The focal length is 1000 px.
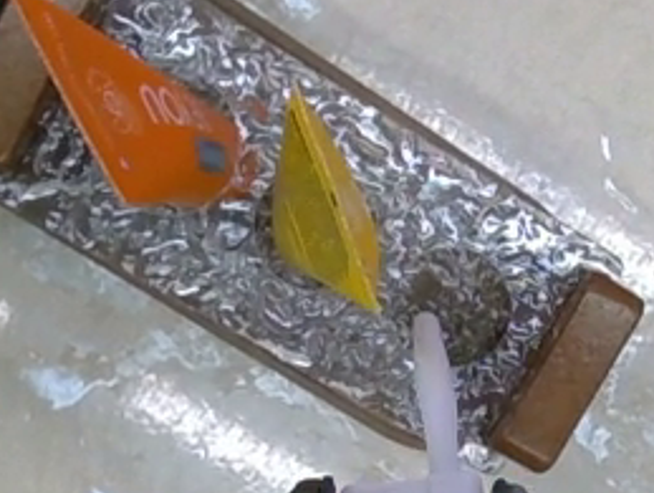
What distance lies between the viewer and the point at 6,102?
274 millimetres

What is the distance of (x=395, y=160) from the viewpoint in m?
0.286

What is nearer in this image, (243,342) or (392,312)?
(392,312)

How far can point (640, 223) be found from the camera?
0.380 m

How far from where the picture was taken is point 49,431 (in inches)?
15.15

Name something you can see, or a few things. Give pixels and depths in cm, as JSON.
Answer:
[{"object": "dark brown oval tray", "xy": [236, 332], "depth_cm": 29.3}, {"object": "deep orange toothpaste tube", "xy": [132, 107], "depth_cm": 22.1}]

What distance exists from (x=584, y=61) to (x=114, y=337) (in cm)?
20.5

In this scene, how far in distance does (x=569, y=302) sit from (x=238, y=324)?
96 mm

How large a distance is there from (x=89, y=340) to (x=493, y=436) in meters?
0.172

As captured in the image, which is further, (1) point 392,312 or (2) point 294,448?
(2) point 294,448

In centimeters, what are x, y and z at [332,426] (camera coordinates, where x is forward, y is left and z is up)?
(38.4, -0.2, -7.0)

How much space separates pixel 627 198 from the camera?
380 mm

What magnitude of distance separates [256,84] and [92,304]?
13.7cm

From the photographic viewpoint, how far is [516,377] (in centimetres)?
28.6

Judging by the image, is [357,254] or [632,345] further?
[632,345]

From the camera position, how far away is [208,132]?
26.0 cm

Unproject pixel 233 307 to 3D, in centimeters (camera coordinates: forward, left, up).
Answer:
(29.1, 2.6, -1.8)

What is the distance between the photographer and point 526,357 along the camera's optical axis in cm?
28.6
